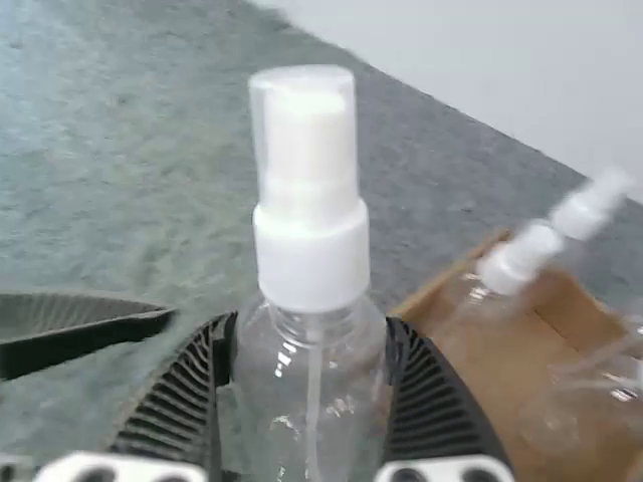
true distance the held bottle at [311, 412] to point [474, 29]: 424 mm.
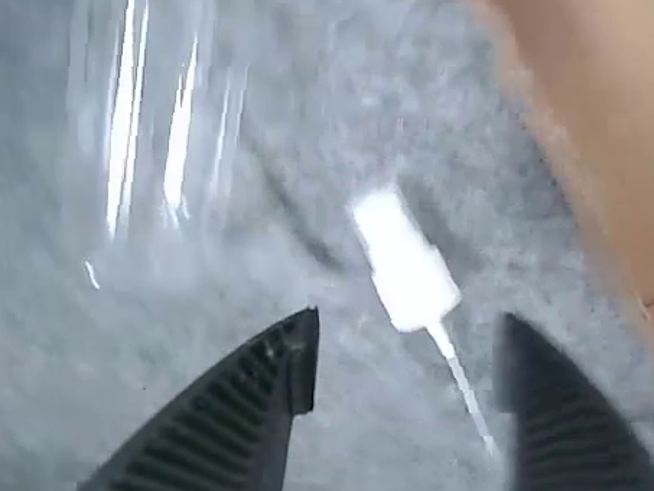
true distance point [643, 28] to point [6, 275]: 210 mm.
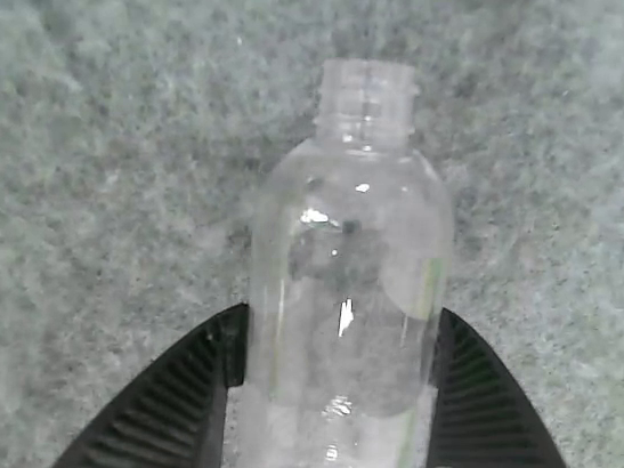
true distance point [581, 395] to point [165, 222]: 139 mm.
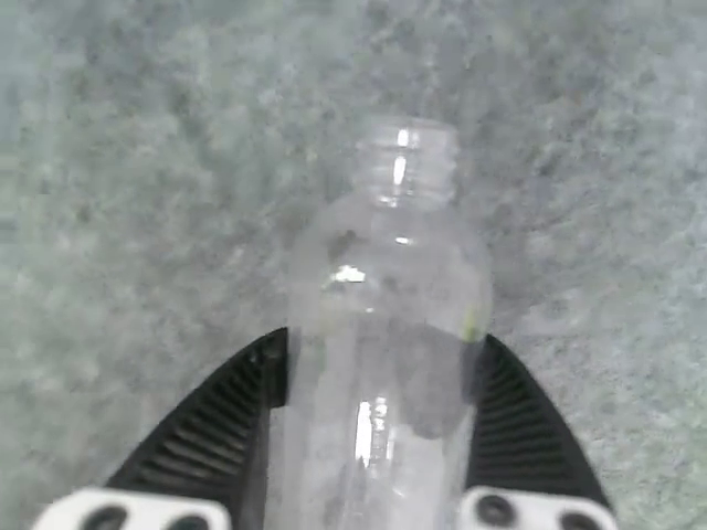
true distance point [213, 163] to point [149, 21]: 35 mm.
